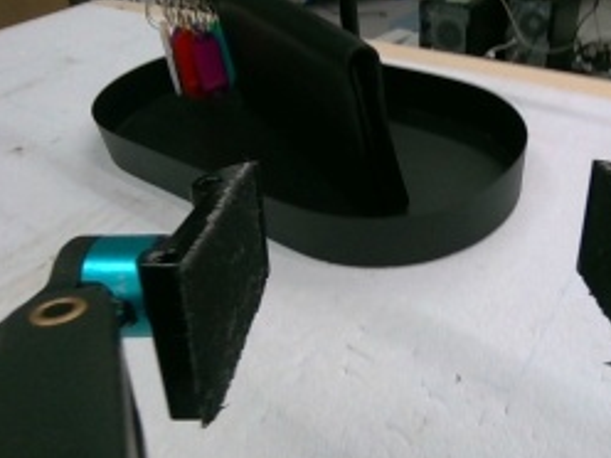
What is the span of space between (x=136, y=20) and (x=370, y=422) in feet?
1.910

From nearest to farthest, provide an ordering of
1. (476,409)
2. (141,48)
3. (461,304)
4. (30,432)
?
(30,432) → (476,409) → (461,304) → (141,48)

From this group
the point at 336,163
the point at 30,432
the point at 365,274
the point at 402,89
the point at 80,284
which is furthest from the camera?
the point at 402,89

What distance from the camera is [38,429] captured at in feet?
0.189

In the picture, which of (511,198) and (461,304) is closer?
(461,304)

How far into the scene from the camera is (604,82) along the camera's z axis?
1.277 ft

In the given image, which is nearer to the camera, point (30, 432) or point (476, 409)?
point (30, 432)

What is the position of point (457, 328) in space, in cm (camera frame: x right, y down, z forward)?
(6.3, 4.1, 21.5)

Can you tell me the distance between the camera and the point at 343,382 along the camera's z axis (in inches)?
8.04

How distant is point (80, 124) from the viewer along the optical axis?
426mm

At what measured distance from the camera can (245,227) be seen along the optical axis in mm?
103

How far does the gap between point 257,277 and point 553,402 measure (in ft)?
0.430

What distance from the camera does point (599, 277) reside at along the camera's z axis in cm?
9.9

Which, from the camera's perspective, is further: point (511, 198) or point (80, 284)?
point (511, 198)

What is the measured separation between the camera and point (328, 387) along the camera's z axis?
0.203 metres

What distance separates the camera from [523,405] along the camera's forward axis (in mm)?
183

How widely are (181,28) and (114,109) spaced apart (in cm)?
7.9

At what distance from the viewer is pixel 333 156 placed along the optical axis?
29.1 centimetres

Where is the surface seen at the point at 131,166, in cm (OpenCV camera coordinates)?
(-10.3, -3.8, 34.2)

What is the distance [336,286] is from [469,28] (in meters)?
1.543

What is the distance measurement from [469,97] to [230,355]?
0.278m

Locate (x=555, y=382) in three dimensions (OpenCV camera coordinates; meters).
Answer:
(0.092, 0.057, 0.186)

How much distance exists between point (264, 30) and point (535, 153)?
0.563 feet
